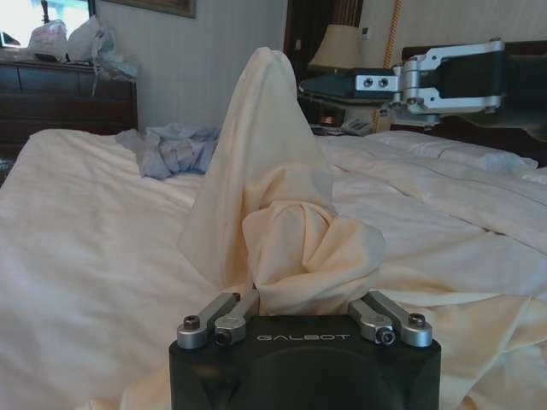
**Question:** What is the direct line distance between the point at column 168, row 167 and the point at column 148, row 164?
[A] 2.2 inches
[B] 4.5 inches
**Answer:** [A]

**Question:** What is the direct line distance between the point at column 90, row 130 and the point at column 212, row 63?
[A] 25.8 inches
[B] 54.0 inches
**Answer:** [B]

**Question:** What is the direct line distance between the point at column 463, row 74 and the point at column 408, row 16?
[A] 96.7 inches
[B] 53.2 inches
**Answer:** [A]

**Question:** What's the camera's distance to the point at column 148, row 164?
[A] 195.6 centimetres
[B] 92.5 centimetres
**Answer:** [B]

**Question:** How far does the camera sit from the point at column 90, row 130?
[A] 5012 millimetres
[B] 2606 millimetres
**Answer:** [B]

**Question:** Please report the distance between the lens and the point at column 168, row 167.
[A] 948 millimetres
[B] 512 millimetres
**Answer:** [A]

